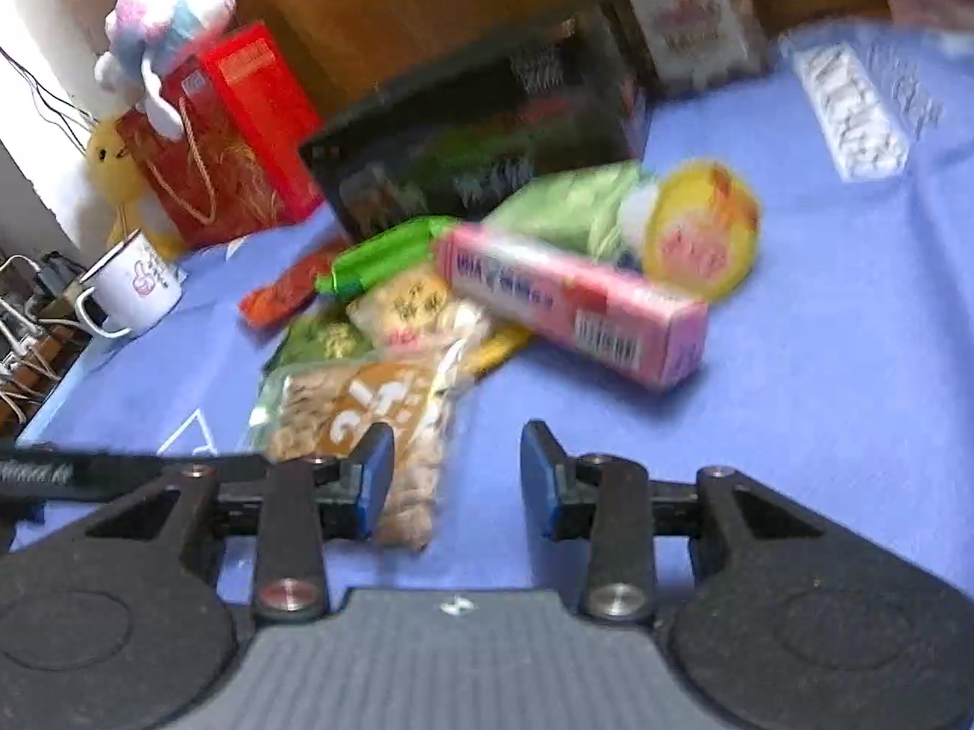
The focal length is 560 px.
Of the two, the yellow jelly cup at (699, 227) and the white mug at (132, 288), the one nearest the camera is the yellow jelly cup.
A grasp on the pink box at (572, 302) requires a jaw opening of about 29 millimeters.
Looking through the camera, the red gift box at (229, 122) is about 452 millimeters away.
Judging by eye, the pink box at (572, 302) is 168 millimeters from the camera.
